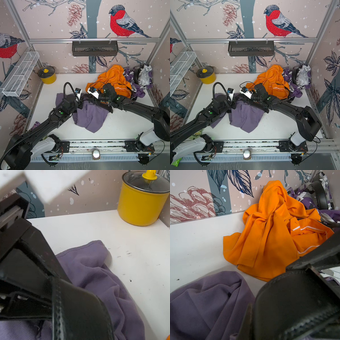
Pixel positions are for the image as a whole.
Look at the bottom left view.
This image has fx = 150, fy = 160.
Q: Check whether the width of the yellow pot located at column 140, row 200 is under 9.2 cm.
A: No.
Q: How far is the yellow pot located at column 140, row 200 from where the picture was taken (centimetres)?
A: Approx. 48.1 cm.
